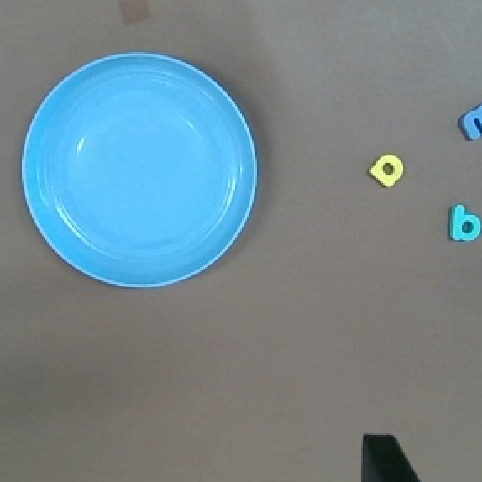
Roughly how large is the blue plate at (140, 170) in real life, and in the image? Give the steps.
Physical size ~ 19.9 cm
Edge pixels: (22, 169), (257, 169)
Size in pixels = 257 - 22 = 235 px
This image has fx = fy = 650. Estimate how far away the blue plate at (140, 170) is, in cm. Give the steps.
Distance from the camera = focal length * physical size / size in pixels = 650 * 19.9 / 235 = 55.0 cm
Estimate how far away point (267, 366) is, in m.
0.594
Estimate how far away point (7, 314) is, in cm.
58.9
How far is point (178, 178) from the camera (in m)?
0.569
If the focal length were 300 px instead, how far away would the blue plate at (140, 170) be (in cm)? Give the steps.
Distance from the camera = focal length * physical size / size in pixels = 300 * 19.9 / 235 = 25.4 cm
